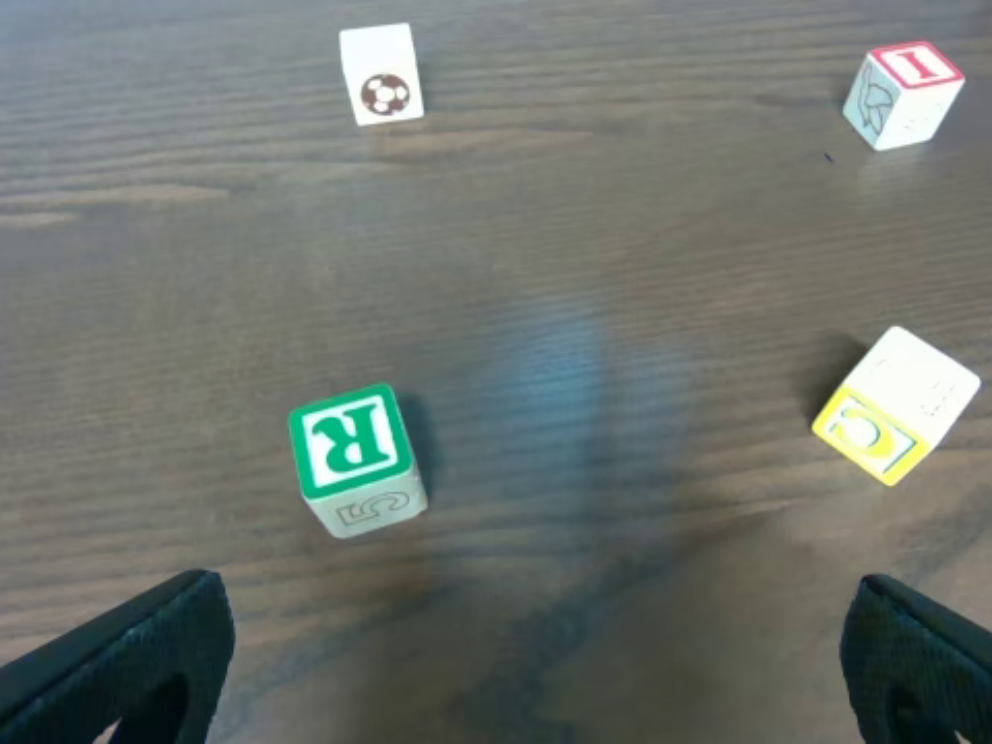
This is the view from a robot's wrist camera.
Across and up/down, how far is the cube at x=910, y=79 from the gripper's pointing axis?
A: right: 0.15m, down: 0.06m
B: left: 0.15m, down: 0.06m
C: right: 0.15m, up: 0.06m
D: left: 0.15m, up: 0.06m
C: right: 0.15m, up: 0.06m
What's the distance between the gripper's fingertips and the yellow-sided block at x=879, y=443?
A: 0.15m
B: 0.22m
A: 0.15m
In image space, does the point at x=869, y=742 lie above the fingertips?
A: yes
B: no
B: no
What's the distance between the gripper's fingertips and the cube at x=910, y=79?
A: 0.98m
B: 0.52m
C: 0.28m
C: 0.28m
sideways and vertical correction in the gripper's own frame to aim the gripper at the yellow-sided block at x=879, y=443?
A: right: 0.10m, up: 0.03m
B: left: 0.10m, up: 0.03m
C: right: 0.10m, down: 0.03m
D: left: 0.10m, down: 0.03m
C: right: 0.10m, down: 0.03m
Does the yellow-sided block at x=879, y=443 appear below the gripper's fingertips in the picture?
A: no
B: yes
A: no
